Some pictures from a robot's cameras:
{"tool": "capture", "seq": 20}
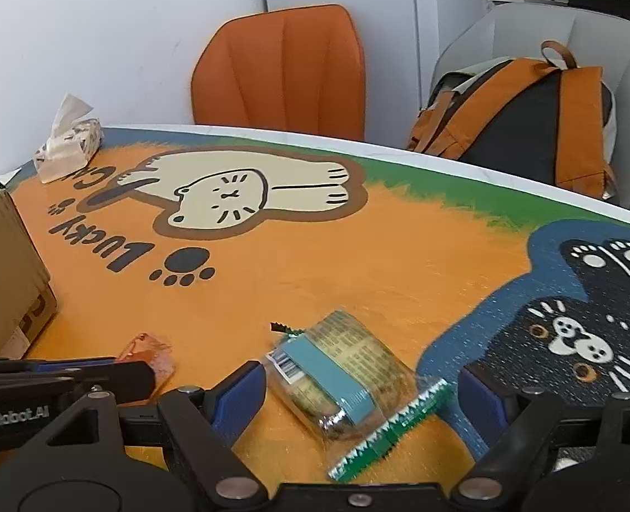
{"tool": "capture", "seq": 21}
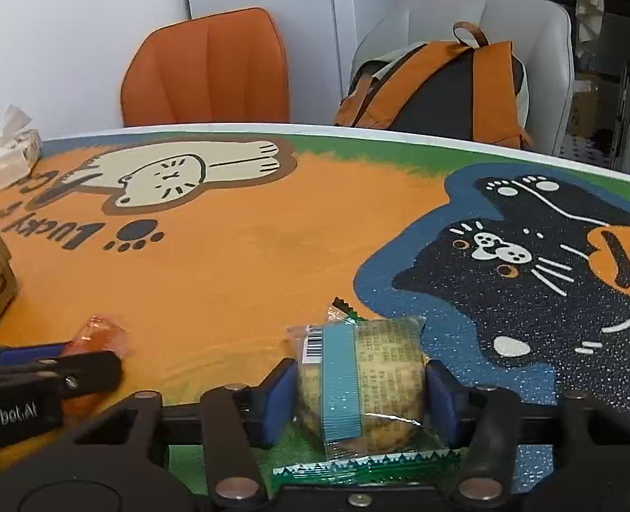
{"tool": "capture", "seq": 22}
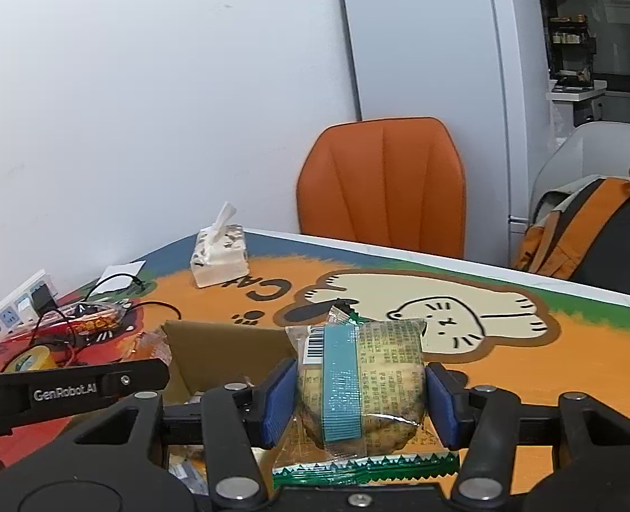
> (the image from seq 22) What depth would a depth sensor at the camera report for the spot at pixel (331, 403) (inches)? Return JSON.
{"value_in": 4.7}
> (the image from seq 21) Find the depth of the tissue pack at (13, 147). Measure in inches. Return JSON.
{"value_in": 20.0}
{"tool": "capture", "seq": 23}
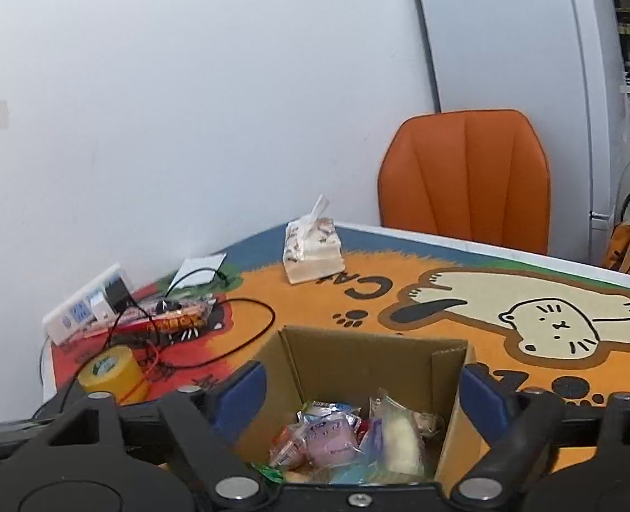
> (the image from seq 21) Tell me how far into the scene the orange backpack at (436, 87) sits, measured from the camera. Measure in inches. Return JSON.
{"value_in": 24.4}
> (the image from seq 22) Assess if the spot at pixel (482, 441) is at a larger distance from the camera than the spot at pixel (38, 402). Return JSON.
{"value": false}
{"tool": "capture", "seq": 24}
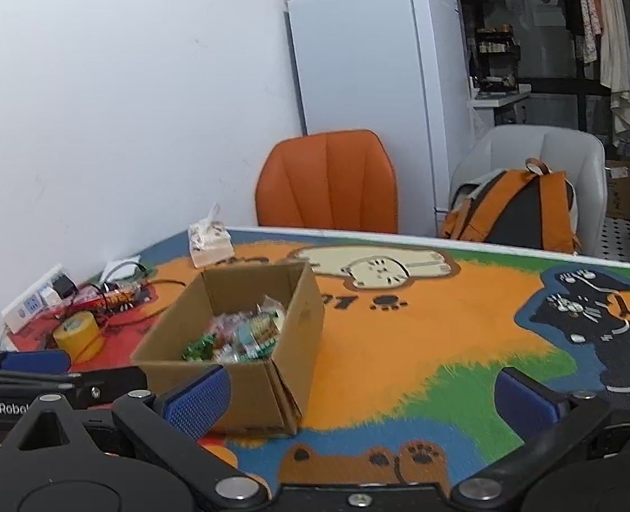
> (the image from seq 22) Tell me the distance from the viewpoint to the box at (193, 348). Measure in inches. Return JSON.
{"value_in": 13.4}
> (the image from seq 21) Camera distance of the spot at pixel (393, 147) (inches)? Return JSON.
{"value_in": 14.7}
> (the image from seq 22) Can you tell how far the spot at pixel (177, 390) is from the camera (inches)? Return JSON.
{"value_in": 13.9}
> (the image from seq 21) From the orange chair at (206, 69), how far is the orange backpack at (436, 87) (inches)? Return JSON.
{"value_in": 26.7}
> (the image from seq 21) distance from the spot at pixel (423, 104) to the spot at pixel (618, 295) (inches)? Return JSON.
{"value_in": 20.2}
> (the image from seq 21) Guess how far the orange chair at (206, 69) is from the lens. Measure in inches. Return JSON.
{"value_in": 40.3}
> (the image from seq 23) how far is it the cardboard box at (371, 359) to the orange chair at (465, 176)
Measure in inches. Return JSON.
{"value_in": 36.3}
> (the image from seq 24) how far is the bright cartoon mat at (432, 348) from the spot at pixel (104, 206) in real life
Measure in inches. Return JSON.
{"value_in": 34.5}
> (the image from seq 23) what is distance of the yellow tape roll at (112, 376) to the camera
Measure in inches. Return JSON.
{"value_in": 16.5}
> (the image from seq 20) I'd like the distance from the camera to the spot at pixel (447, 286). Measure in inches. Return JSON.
{"value_in": 9.3}
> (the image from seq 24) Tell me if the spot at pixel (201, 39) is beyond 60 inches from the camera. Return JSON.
{"value": false}
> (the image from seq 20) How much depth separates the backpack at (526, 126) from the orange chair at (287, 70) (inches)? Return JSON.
{"value_in": 18.9}
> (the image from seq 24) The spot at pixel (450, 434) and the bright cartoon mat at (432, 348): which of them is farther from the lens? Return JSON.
{"value": "bright cartoon mat at (432, 348)"}
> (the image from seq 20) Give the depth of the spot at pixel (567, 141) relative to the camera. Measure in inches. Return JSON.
{"value_in": 19.0}
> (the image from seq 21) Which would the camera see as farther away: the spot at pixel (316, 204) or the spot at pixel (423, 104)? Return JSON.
{"value": "spot at pixel (423, 104)"}
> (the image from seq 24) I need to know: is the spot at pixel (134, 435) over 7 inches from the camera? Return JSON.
{"value": false}
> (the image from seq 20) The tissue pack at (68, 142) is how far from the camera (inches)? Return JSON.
{"value_in": 20.9}
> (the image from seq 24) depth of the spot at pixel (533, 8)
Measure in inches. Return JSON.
{"value_in": 101.7}
